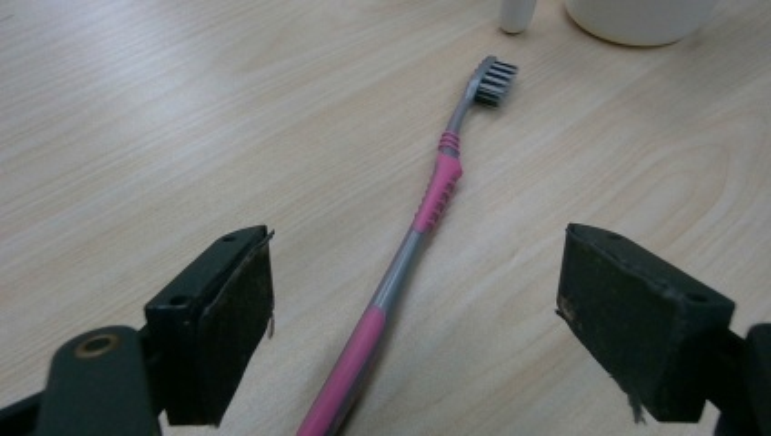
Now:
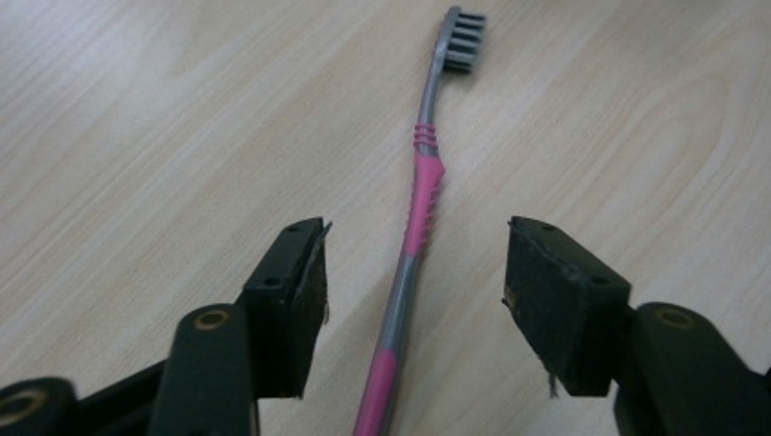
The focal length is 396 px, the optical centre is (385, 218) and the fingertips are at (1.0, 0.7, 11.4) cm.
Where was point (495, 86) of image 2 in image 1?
[518, 121]
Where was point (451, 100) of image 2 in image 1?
[477, 125]
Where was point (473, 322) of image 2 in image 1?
[473, 306]
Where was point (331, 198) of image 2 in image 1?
[353, 182]
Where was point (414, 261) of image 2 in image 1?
[421, 237]
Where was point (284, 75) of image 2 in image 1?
[336, 85]
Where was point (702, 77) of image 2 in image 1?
[706, 144]
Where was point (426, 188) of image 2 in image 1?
[443, 178]
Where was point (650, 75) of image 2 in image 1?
[658, 135]
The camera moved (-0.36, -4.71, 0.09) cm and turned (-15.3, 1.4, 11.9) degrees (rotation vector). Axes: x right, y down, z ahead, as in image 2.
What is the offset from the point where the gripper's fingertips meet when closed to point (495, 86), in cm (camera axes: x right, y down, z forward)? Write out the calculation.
Same point in image 1: (518, 121)
Lens distortion: small
Corrected for the turn = (518, 121) rotated by (15.3, -1.4, -11.9) degrees = (486, -29)
Parallax in y = -29 − 86 = -115 px
Pixels from centre = -29 − 218 = -247 px
Depth = (focal length × move down − pixels from centre × move ahead) / parallax = (396 × (-4.71) − (-247) × 0.09) / (-115) = (-1865.16 − (-22.23)) / (-115) = -1842.93 / (-115) = 16.0 cm
Right of the camera = (x − centre x) × depth / focal length = (495 − 385) × 16.0 / 396 = 4.4 cm
Down from the camera = (y − centre y) × depth / focal length = (86 − 218) × 16.0 / 396 = -5.3 cm
Offset = (right, down, depth) − fingertips = (4.4, -5.3, 16.0) − (1.0, 0.7, 11.4) = (3.4, -6.0, 4.6) cm
Between the fingers? no
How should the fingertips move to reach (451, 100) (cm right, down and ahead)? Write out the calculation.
Same point in image 1: (477, 125)
Lens distortion: small
Corrected for the turn = (477, 125) rotated by (15.3, -1.4, -11.9) degrees = (442, -14)
Parallax in y = -14 − 100 = -114 px
Pixels from centre = -14 − 218 = -232 px
Depth = (focal length × move down − pixels from centre × move ahead) / parallax = (396 × (-4.71) − (-232) × 0.09) / (-114) = (-1865.16 − (-20.88)) / (-114) = -1844.28 / (-114) = 16.2 cm
Right of the camera = (x − centre x) × depth / focal length = (451 − 385) × 16.2 / 396 = 2.7 cm
Down from the camera = (y − centre y) × depth / focal length = (100 − 218) × 16.2 / 396 = -4.8 cm
Offset = (right, down, depth) − fingertips = (2.7, -4.8, 16.2) − (1.0, 0.7, 11.4) = (1.7, -5.5, 4.8) cm
Between the fingers? no
